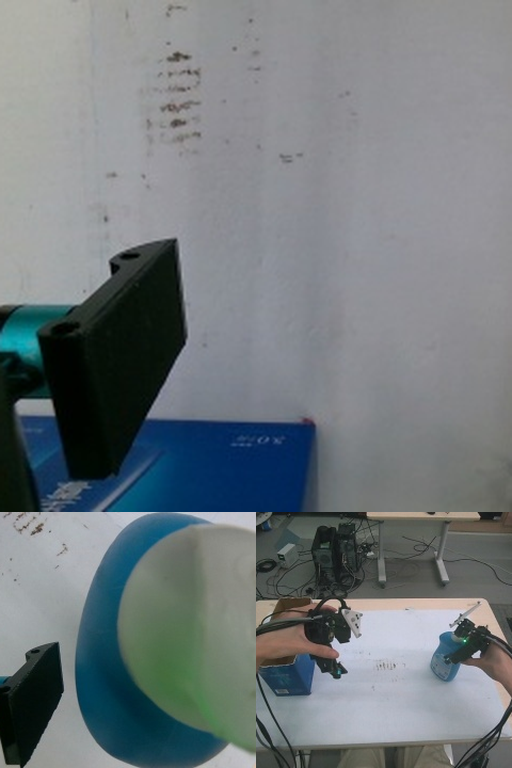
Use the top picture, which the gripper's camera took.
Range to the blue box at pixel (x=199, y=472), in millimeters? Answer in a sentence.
The camera sees the blue box at pixel (x=199, y=472) at a depth of 287 mm.
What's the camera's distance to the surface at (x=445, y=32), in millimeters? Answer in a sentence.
The range from the camera to the surface at (x=445, y=32) is 291 mm.
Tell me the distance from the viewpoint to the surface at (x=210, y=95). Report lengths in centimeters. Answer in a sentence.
From the viewpoint of this photo, the surface at (x=210, y=95) is 32.6 cm away.
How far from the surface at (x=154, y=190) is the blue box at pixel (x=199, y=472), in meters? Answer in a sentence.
The segment joining the blue box at pixel (x=199, y=472) and the surface at (x=154, y=190) has a length of 0.188 m.
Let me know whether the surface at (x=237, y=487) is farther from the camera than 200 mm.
yes
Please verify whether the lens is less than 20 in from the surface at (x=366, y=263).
yes
